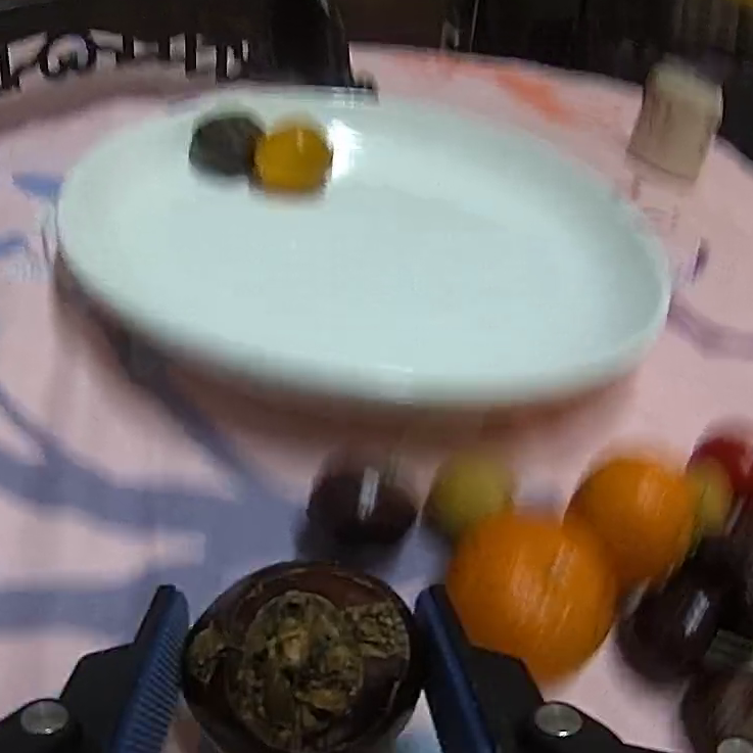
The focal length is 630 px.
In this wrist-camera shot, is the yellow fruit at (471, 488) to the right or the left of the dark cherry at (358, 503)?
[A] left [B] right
B
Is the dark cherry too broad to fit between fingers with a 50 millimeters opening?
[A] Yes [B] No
B
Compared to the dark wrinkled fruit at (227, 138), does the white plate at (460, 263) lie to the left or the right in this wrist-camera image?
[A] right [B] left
A
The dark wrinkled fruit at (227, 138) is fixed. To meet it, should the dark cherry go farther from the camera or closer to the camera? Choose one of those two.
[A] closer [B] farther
B
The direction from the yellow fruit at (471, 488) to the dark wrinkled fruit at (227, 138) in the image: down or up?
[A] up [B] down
A
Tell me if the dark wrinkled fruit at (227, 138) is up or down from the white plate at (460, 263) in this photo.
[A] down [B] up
B
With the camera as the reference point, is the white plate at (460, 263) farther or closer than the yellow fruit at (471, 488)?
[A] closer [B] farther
B
